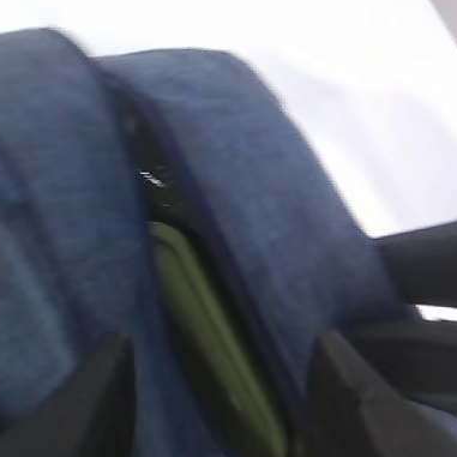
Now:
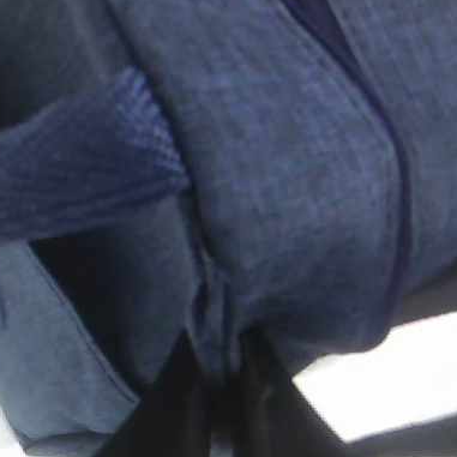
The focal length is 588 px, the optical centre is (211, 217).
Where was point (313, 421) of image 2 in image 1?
on the gripper
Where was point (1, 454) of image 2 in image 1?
out of view
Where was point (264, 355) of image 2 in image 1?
on the gripper
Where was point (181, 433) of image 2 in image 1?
on the gripper
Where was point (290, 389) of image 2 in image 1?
on the gripper
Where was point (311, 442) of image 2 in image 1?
on the gripper
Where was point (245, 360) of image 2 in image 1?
on the gripper
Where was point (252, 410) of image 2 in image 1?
on the gripper
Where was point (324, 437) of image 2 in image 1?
on the gripper
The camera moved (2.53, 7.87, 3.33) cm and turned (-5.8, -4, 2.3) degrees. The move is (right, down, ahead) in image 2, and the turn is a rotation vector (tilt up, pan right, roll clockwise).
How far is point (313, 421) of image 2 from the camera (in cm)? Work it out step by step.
Match in image 1: it moves with the camera, so can't triangulate
Depth by eye ≈ 8.4 cm
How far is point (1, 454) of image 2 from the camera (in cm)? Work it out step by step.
Match in image 1: out of view, so can't triangulate
Depth by eye ≈ 21.6 cm
